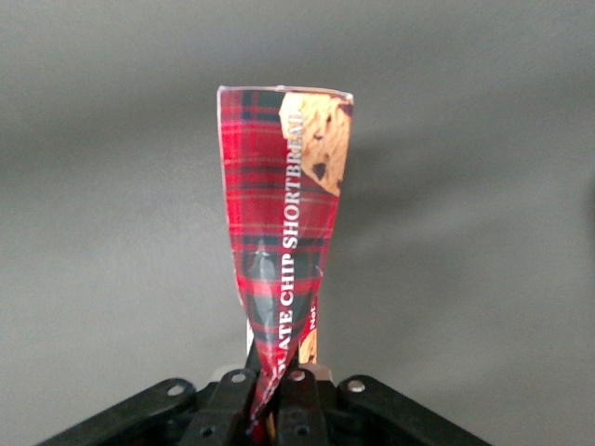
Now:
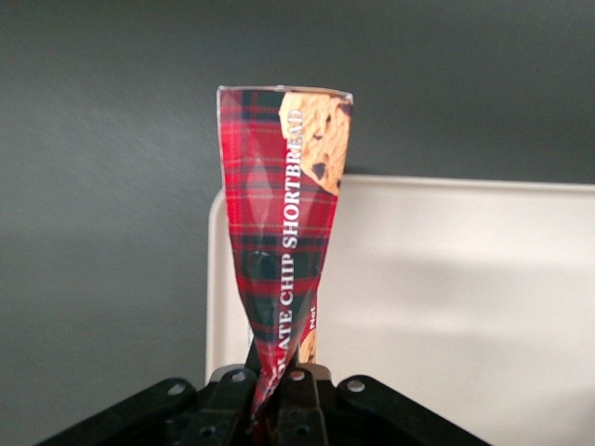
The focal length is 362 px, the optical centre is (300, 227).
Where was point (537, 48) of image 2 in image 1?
out of view
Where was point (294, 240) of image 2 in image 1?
moved
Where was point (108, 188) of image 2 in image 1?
[495, 211]
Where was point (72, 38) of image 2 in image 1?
[423, 92]
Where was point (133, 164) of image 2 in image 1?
[511, 182]
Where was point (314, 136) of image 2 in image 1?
moved
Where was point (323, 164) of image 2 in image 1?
moved
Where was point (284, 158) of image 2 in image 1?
moved
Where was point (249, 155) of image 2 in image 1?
moved
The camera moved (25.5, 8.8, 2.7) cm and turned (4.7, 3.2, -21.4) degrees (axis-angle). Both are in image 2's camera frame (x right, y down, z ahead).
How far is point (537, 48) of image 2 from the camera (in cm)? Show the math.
In image 1: out of view, so can't triangulate
Estimated depth ≈ 24.7 cm
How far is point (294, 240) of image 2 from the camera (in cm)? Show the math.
In image 1: it moved, so can't triangulate
Estimated depth ≈ 10.8 cm
